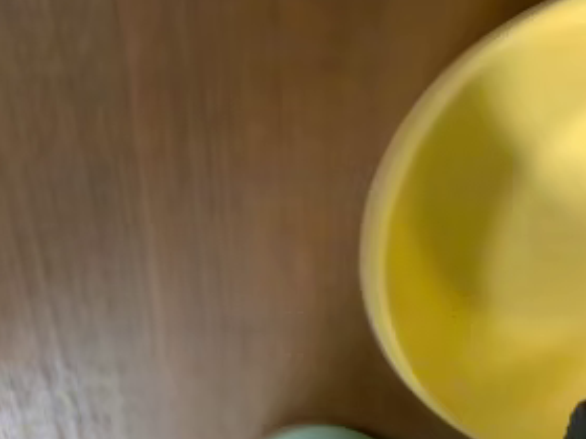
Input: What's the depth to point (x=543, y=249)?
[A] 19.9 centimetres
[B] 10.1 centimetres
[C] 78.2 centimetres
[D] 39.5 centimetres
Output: [A] 19.9 centimetres
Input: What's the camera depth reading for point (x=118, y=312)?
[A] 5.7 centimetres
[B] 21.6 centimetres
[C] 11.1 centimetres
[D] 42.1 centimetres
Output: [B] 21.6 centimetres
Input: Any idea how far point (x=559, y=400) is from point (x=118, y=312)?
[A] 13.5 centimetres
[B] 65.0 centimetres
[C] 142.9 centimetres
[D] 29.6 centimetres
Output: [A] 13.5 centimetres
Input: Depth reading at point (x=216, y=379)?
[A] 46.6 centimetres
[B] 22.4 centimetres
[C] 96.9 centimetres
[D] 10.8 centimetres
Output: [B] 22.4 centimetres
